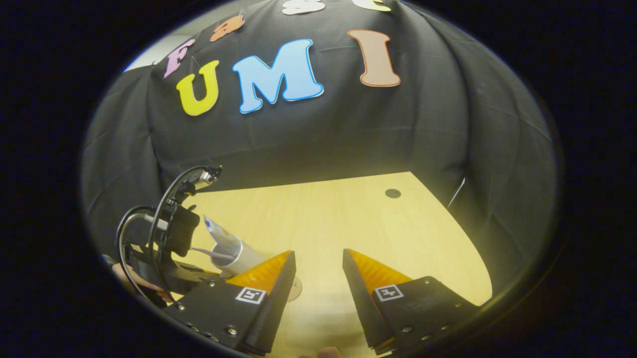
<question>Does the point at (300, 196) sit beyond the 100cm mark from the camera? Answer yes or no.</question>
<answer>No</answer>
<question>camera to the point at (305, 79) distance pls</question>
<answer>Looks like 42.8cm.</answer>
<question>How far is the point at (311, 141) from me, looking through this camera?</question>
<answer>55.6cm from the camera.</answer>
